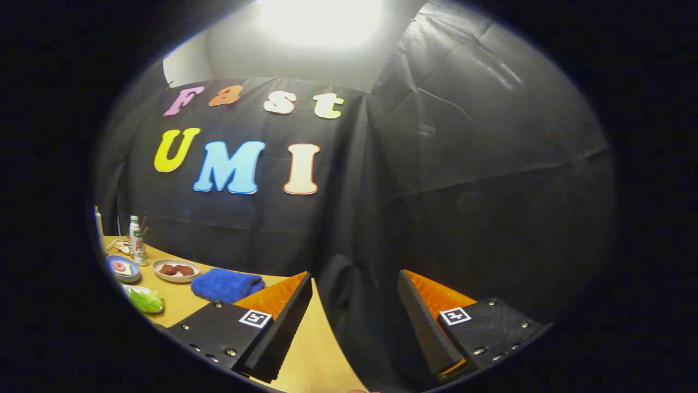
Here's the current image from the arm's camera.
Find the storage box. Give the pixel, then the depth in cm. Not found
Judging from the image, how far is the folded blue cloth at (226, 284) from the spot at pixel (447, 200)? ~62.0 centimetres
